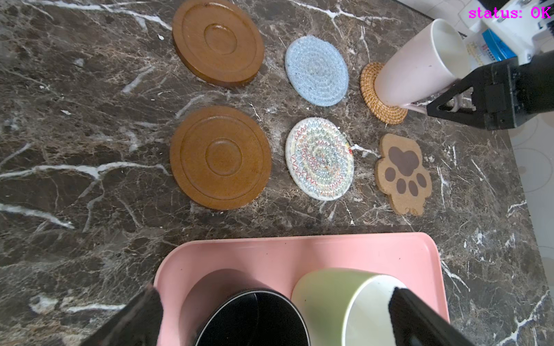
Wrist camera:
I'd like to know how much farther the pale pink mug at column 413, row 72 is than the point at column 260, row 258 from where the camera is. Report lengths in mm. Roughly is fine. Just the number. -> 56
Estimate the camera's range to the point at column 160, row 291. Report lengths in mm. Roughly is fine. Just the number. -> 205
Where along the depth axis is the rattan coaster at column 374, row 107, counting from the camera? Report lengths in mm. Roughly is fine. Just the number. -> 372
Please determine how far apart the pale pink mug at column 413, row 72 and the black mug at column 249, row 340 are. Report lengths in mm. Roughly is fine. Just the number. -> 356
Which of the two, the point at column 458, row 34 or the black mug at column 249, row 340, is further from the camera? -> point at column 458, row 34
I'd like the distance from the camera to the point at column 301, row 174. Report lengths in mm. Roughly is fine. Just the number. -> 288
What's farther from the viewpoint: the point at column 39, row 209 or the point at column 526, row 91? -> point at column 526, row 91
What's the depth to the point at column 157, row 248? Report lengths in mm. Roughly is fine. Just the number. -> 218
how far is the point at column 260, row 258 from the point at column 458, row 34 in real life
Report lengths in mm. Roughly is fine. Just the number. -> 379
